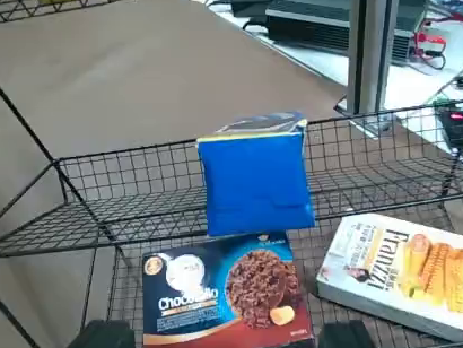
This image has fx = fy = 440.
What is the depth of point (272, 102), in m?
0.67
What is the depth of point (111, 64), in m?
0.79
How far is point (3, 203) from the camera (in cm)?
62.1
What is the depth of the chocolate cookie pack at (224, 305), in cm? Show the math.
True size: about 15.5 cm
Edge pixels: (143, 320), (302, 291)
Size in pixels = sqrt((302 - 143)^2 + (320 - 291)^2) = 162 px
Distance = focal length * true size / size in pixels = 440 * 15.5 / 162 = 42.1 cm
